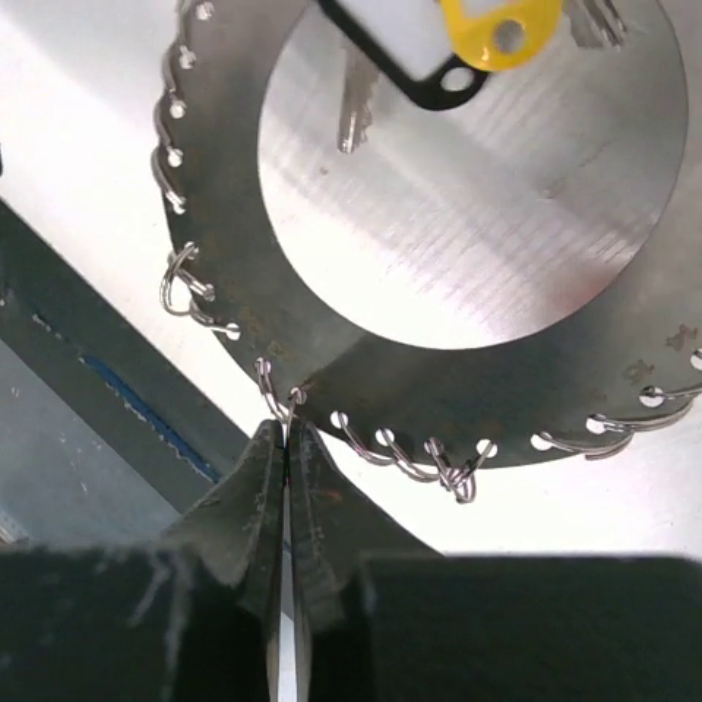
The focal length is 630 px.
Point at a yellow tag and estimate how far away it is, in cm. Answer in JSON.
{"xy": [500, 37], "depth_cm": 12.0}
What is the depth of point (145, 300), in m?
0.288
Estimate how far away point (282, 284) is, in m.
0.144
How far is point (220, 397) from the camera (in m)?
0.299
